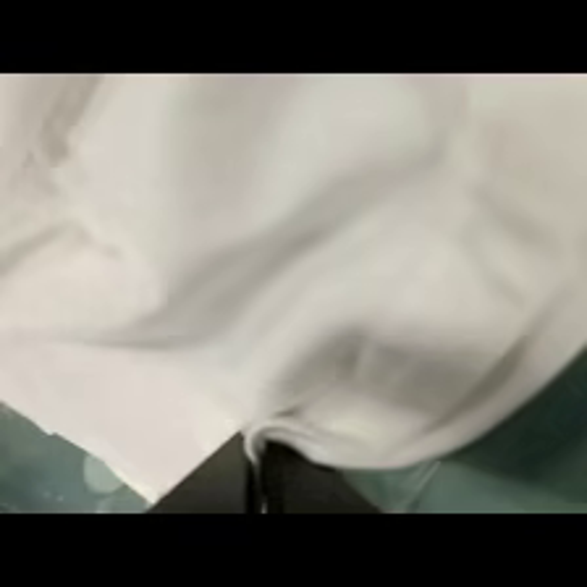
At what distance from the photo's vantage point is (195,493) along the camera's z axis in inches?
5.49

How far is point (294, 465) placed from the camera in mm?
159
